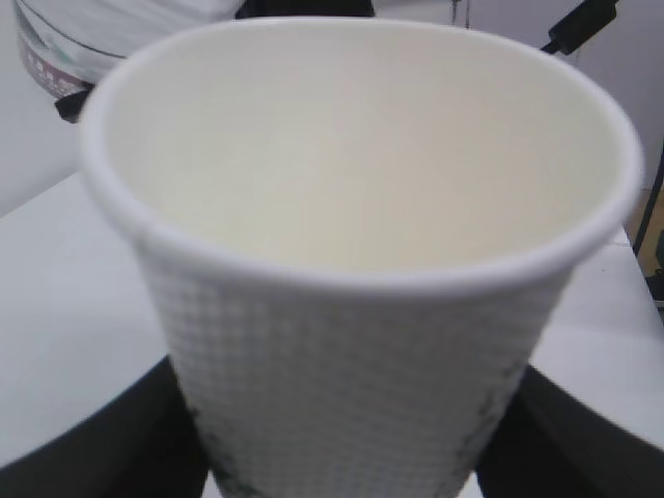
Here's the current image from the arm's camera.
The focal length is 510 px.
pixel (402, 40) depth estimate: 10.4 cm
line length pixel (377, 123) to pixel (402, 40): 1.8 cm
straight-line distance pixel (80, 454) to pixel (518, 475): 6.9 cm
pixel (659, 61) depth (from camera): 101.9 cm
